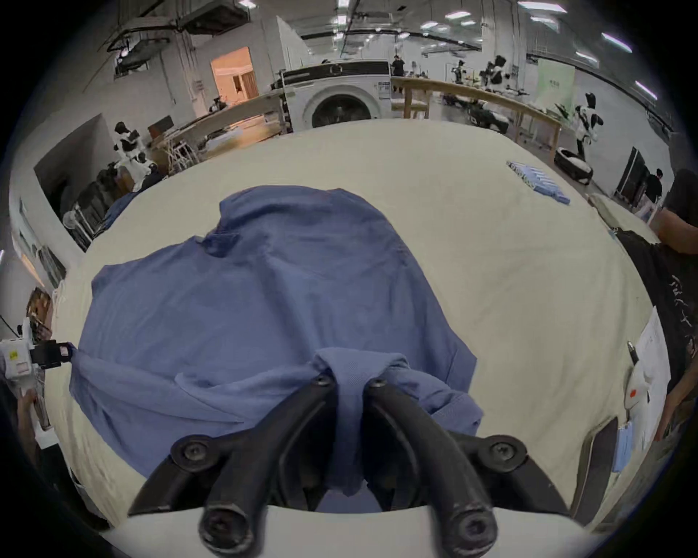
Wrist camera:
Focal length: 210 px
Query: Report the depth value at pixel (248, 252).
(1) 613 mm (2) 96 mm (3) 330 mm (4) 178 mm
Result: 4
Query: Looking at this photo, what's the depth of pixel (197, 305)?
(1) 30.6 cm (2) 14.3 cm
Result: 2
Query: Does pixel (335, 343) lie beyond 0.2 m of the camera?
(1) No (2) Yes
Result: 1
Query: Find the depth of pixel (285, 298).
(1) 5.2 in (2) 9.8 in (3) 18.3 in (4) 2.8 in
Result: 1
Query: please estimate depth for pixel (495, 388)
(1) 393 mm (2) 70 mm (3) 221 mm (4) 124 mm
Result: 4
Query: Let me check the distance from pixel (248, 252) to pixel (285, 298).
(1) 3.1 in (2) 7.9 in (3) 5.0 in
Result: 1
